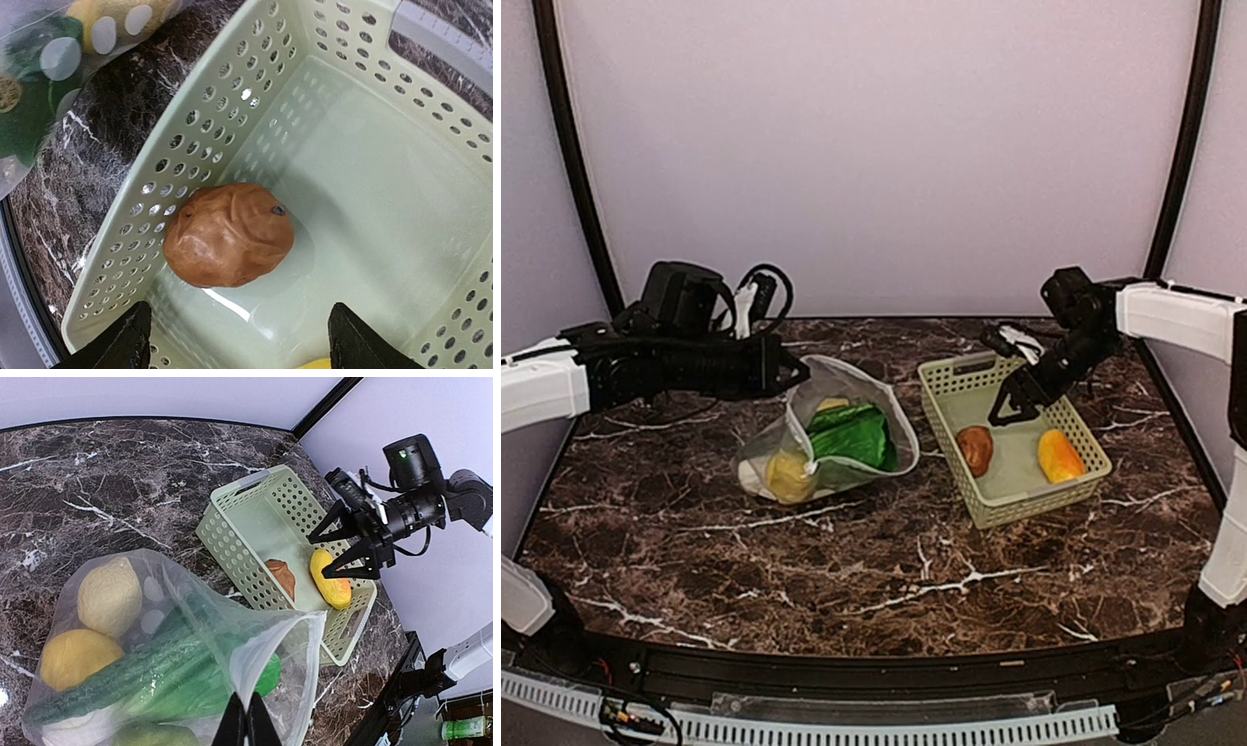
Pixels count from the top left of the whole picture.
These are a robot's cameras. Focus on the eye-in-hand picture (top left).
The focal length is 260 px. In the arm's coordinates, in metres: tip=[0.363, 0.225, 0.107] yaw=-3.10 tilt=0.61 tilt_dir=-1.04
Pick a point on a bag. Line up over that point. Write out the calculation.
Bag: pixel (46, 69)
Where the gripper would land: (280, 269)
Offset right in the image: about -0.122 m
Offset up in the image: about 0.128 m
Image right, in the arm's axes = (cos(yaw), sin(yaw)) = (cos(-3.10), sin(-3.10)) = (-0.999, -0.042)
Image up, in the arm's axes = (-sin(yaw), cos(yaw)) = (0.042, -0.999)
Move = offset right * image right + offset up * image up = -0.122 * (-0.999, -0.042) + 0.128 * (0.042, -0.999) = (0.127, -0.123) m
New position = tip + move = (0.363, 0.225) + (0.127, -0.123) = (0.490, 0.102) m
Length of the move = sqrt(0.127^2 + (-0.123)^2) = 0.177 m
Already lined up (within 0.02 m)? 0.177 >= 0.02, so no
